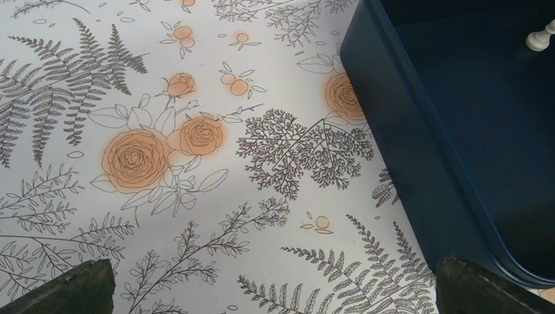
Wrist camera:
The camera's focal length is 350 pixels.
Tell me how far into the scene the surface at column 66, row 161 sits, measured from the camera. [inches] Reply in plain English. By my estimate, the surface at column 66, row 161 is 7.8 in from the camera.
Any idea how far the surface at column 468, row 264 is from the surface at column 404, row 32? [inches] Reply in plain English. In the real scene, the surface at column 468, row 264 and the surface at column 404, row 32 are separated by 8.3 in, point to point.
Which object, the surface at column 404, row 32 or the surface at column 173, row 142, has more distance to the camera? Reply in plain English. Of the pair the surface at column 404, row 32 and the surface at column 173, row 142, the one farther out is the surface at column 404, row 32.
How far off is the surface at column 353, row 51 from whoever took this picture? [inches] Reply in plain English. The camera depth at the surface at column 353, row 51 is 8.8 in.
